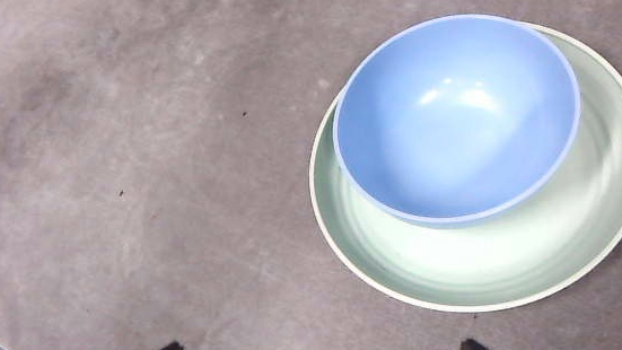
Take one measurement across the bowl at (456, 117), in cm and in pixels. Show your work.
Real size ≈ 13.7 cm
Edge pixels: (346, 174), (568, 63)
Apparent size = √((568 - 346)² + (174 - 63)²) = 248 px
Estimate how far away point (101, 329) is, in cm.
38.6
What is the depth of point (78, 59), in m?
0.500
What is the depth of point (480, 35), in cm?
32.0
